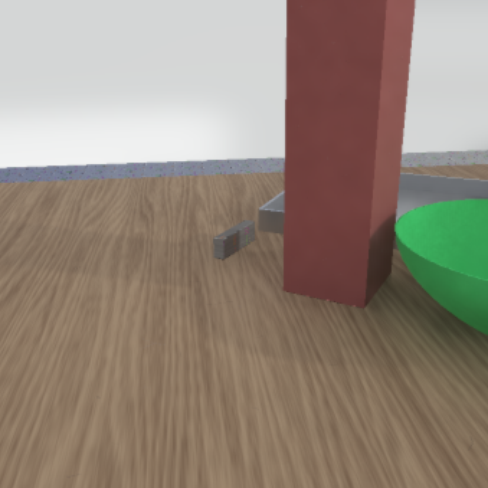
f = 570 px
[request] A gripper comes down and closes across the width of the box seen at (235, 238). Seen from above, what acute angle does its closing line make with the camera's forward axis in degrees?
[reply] Around 60°
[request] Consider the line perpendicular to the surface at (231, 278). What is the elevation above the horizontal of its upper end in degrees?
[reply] Around 90°
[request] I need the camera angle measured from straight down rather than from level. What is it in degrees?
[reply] Around 69°
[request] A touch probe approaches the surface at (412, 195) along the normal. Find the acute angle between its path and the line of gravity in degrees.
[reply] Around 2°
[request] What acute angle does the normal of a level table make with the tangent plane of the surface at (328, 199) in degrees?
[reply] Around 0°
